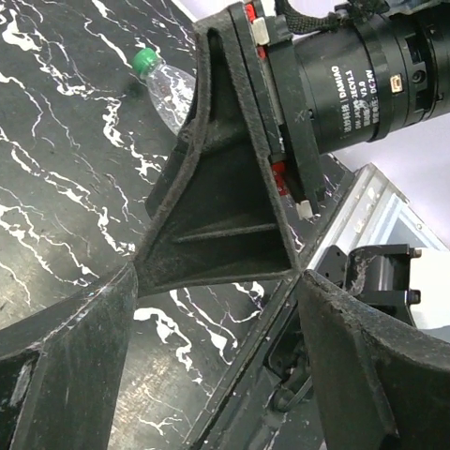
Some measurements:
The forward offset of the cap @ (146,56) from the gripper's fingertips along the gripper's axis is 0.407 m.
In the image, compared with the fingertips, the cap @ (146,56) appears higher.
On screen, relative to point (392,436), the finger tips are higher.
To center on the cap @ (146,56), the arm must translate left.
